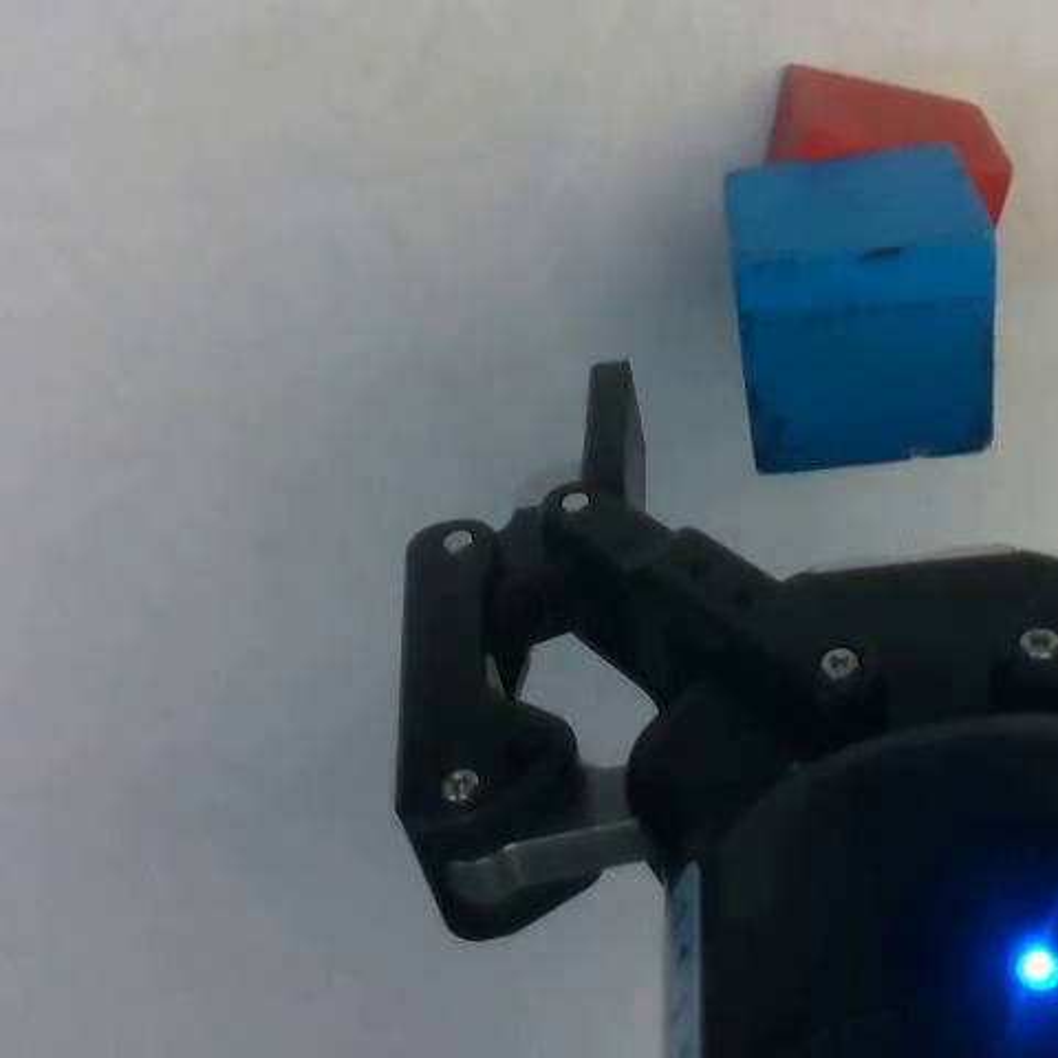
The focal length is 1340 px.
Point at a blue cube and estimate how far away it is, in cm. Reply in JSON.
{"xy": [865, 305], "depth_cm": 24.8}
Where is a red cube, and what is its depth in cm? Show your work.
Position in the image: (887, 131)
Edges: (776, 105), (1010, 171)
Apparent size = √((1010 − 776)² + (171 − 105)²) = 243 px
Actual size ≈ 5.8 cm
Distance from the camera = focal length × actual size ÷ apparent size = 1340 × 5.8 ÷ 243 = 32.0 cm
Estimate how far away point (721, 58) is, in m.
0.323
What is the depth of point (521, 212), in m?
0.344
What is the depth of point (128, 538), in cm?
39.9
